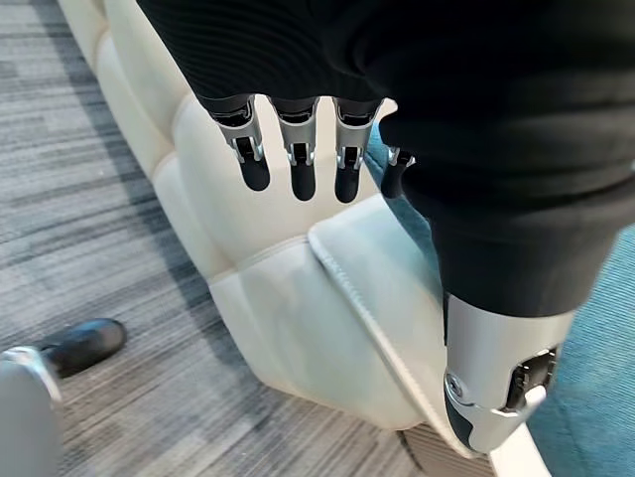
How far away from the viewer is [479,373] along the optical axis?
3.16 inches

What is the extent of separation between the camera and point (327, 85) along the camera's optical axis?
8.3 centimetres

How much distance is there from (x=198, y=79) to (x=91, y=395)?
0.611 m

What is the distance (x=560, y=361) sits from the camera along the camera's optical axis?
0.601 ft

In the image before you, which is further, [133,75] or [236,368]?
[236,368]

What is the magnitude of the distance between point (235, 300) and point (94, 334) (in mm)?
237

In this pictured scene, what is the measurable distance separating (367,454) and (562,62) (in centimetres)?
87.0

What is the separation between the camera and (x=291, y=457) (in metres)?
0.649

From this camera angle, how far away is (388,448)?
0.790 meters

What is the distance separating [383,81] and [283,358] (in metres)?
0.411

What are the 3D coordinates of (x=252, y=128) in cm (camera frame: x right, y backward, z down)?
(-3.2, -13.9, -5.7)

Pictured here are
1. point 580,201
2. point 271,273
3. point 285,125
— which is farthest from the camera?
point 271,273

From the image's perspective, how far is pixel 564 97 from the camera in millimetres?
45

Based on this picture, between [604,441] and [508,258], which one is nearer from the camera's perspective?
[508,258]

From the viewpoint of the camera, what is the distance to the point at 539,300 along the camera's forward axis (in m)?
0.063

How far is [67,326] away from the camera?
0.511 m

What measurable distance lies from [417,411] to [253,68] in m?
0.284

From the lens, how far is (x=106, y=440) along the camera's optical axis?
507 mm

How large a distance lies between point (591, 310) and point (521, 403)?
0.123 metres

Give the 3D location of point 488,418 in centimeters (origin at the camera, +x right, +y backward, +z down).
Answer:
(4.7, -8.8, 4.6)

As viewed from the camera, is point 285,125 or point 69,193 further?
point 69,193

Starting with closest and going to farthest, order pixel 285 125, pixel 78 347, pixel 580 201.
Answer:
1. pixel 580 201
2. pixel 285 125
3. pixel 78 347

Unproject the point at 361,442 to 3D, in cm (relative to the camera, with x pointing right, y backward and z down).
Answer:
(9.1, -74.5, 44.6)
